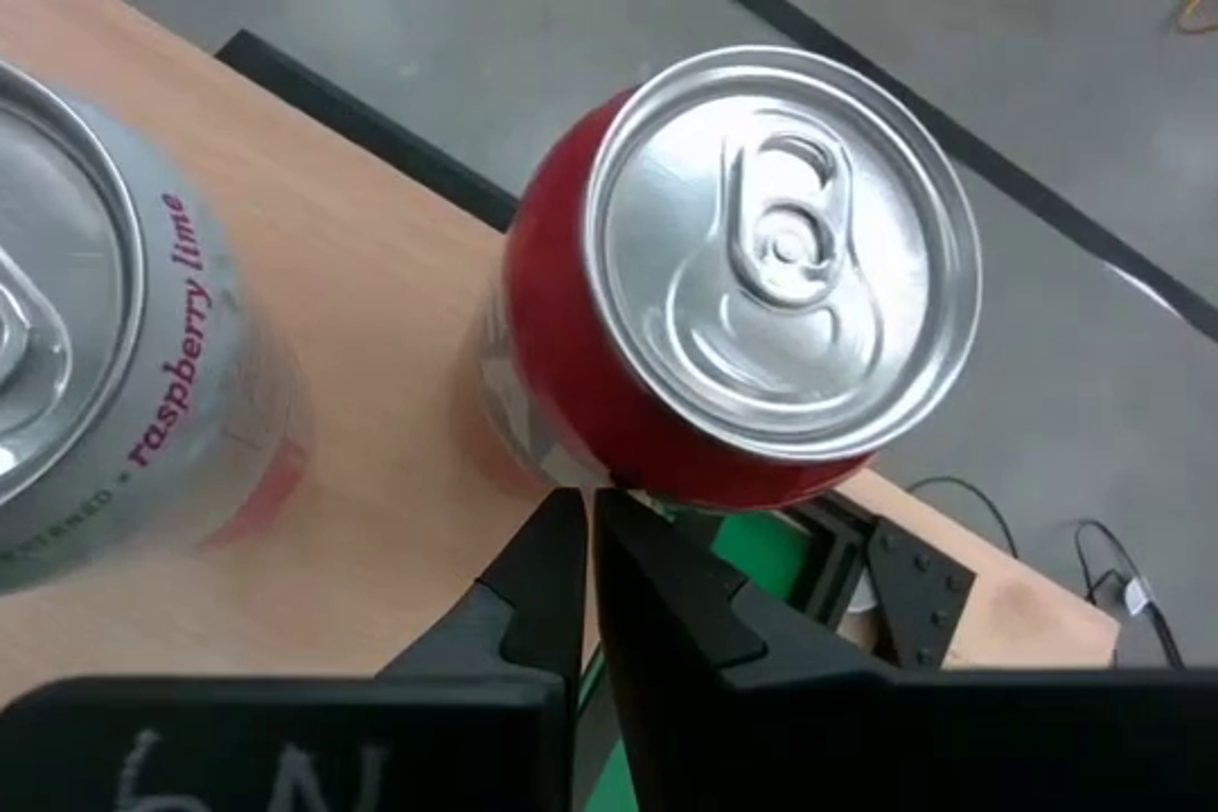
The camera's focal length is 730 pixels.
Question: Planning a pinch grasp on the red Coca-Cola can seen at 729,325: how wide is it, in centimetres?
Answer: ~6.1 centimetres

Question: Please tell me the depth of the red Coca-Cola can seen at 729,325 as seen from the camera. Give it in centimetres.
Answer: ~8.3 centimetres

